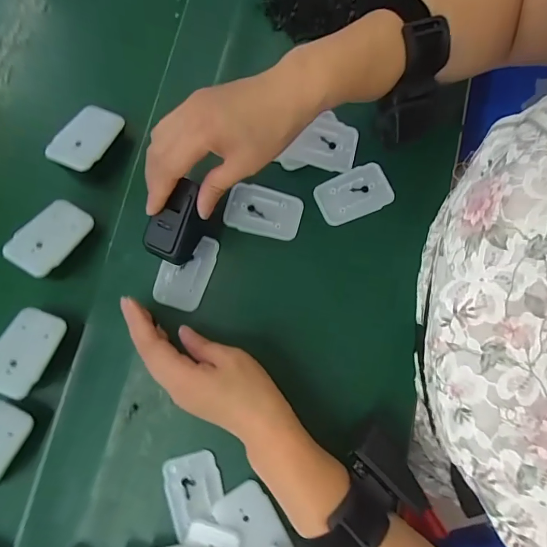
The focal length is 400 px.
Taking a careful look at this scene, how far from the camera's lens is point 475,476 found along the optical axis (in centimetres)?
18.9

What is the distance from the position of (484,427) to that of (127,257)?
0.311m

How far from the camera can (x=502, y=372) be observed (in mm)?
195

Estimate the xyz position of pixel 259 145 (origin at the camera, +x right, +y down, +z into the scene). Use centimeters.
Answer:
(-1.0, -8.9, 27.6)

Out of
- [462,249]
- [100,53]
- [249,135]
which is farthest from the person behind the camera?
[100,53]

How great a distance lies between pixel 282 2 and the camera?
1.317 ft

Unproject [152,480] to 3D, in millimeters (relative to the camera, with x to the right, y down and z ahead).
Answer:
(-102, 174, 334)

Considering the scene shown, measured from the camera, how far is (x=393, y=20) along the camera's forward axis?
275 mm

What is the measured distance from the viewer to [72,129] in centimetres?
35.2

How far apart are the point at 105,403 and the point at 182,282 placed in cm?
12.1

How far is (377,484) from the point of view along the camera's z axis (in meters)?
0.295

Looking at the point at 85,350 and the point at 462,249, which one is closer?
the point at 462,249

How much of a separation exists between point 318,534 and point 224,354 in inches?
5.42

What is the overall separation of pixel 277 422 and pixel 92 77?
0.452 m

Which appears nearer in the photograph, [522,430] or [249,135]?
[522,430]

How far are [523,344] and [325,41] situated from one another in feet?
0.764

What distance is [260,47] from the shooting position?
400 millimetres

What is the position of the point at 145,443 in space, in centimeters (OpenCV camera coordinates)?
(-10.8, 14.4, 33.6)

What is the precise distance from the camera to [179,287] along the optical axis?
0.356 meters

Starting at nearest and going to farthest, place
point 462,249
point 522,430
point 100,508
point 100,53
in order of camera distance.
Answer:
1. point 522,430
2. point 462,249
3. point 100,508
4. point 100,53

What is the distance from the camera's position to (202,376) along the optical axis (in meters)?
0.282

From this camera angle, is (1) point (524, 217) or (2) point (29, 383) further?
(2) point (29, 383)

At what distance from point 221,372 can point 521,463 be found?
0.185 m
